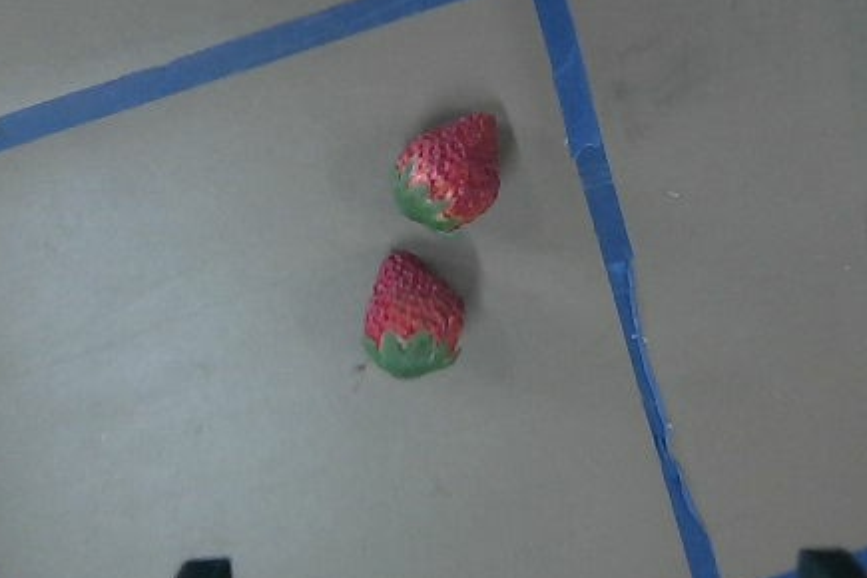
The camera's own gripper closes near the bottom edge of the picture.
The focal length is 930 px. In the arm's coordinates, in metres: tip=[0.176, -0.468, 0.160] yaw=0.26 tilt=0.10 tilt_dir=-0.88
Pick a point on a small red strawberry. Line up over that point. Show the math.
Small red strawberry: at (417, 309)
Spot straight below the gripper: (464, 345)
Offset right in the picture ≈ -0.015 m
Offset up in the picture ≈ 0.014 m
Picture right, in the arm's axes = (cos(yaw), sin(yaw)) = (cos(0.26), sin(0.26)) = (0.966, 0.257)
Picture up, in the arm's axes = (-sin(yaw), cos(yaw)) = (-0.257, 0.966)
Move = offset right · picture right + offset up · picture up = -0.015 · (0.966, 0.257) + 0.014 · (-0.257, 0.966) = (-0.018, 0.010) m
New position = tip + move = (0.176, -0.468) + (-0.018, 0.010) = (0.158, -0.458) m
Distance to move = √((-0.018)² + 0.010²) = 0.021 m
Lined up before the move (within 0.02 m)? 0.021 ≥ 0.02, so no
